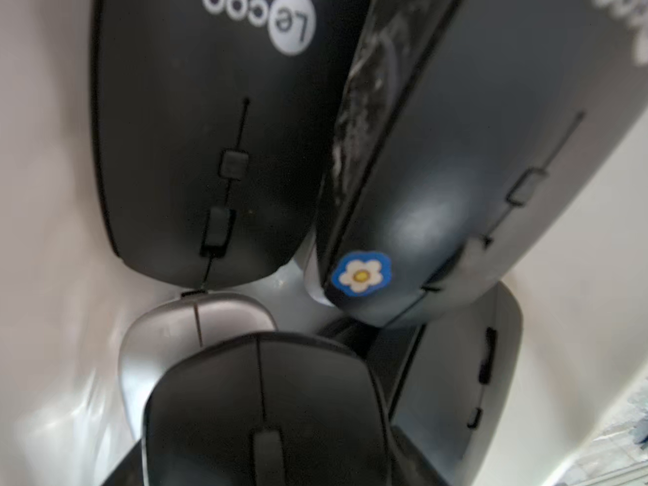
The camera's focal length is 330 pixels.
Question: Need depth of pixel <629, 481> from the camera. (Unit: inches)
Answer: 21 in

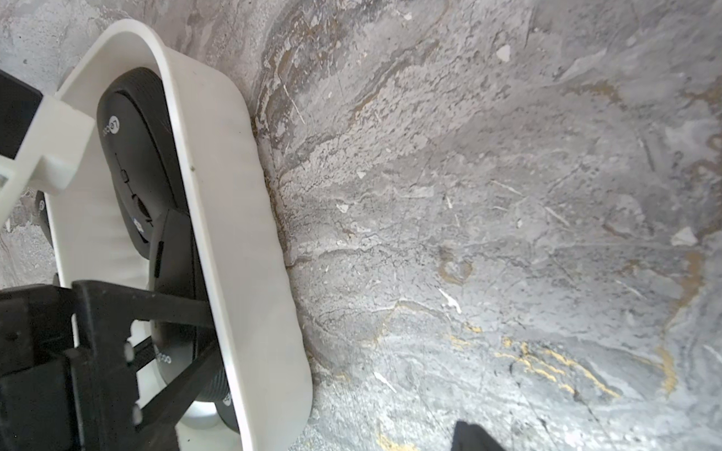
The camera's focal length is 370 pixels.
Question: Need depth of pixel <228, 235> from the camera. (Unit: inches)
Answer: 7 in

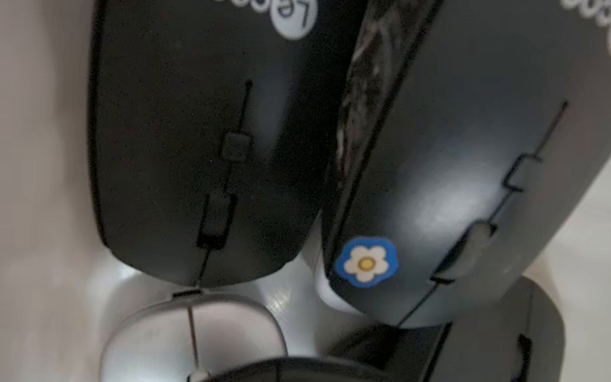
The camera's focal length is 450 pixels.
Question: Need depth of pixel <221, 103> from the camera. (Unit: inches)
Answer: 3 in

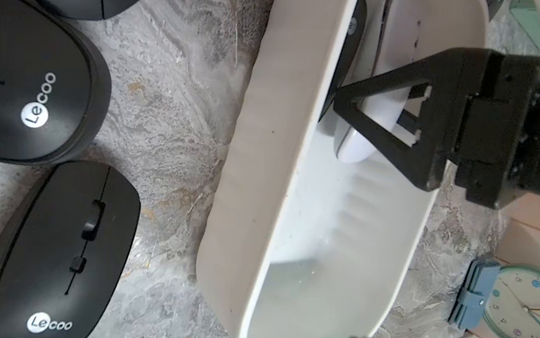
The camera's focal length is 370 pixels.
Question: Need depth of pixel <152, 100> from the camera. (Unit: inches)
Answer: 7 in

